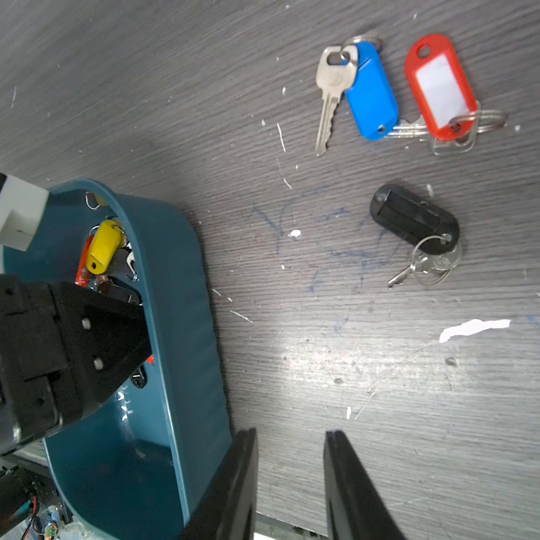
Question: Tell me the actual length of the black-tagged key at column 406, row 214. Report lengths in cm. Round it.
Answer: 5

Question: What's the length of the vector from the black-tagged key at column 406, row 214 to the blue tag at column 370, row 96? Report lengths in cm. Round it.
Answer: 6

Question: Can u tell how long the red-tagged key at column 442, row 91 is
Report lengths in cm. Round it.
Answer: 5

